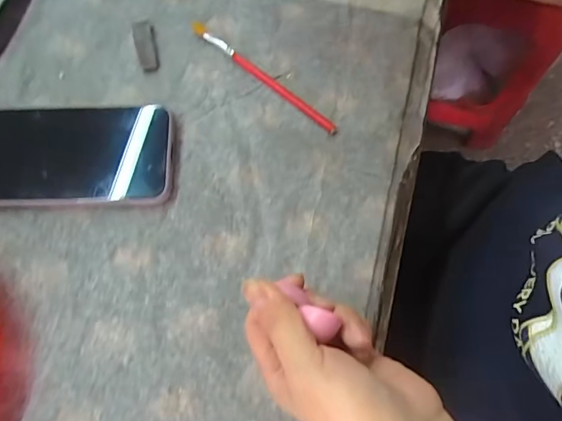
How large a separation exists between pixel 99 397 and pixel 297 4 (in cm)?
32.6

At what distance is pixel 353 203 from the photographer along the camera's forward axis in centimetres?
28.8

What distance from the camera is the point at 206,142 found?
1.011ft

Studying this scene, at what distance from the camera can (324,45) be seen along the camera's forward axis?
0.326 m

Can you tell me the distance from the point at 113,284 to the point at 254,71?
0.610 ft

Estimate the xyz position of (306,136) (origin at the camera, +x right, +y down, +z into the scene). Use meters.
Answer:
(0.019, -0.055, 0.306)

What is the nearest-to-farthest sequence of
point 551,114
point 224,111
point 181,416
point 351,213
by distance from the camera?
point 181,416, point 351,213, point 224,111, point 551,114

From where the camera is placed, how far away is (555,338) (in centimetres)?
21.7

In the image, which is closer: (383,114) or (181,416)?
(181,416)

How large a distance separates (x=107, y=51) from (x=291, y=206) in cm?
19.6

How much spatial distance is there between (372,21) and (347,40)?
28 millimetres

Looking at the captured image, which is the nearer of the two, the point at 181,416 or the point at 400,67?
the point at 181,416

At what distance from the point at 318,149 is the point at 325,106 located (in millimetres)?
35

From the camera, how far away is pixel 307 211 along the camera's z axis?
11.38 inches

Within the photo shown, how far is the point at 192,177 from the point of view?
0.982ft

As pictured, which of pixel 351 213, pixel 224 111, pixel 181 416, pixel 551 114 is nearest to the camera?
pixel 181 416

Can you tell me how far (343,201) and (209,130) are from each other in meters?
0.113

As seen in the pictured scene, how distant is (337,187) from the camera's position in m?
0.292

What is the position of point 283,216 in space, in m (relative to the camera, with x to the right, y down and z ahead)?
(0.002, 0.004, 0.288)

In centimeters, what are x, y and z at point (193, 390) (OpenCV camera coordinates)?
(-5.4, 11.2, 25.7)

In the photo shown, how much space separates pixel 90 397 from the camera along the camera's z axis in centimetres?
25.9

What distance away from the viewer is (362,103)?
31.2 cm

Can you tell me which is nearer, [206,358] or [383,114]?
[206,358]
